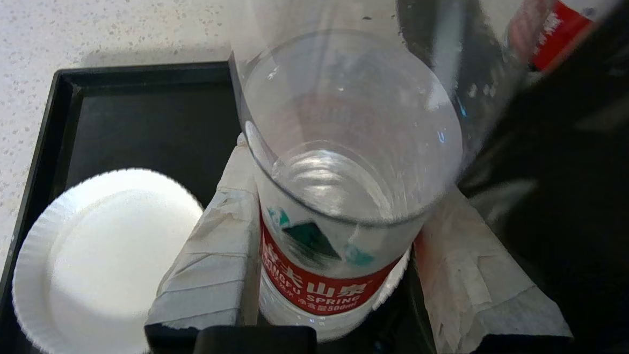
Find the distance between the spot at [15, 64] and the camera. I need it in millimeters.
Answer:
247mm
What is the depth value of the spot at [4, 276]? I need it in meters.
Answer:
0.175m
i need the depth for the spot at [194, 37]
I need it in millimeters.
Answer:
265mm
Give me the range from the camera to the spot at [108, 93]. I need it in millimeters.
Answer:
234mm
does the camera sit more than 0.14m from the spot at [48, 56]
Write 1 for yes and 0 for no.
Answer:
1
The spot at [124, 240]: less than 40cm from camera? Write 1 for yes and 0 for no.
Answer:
1
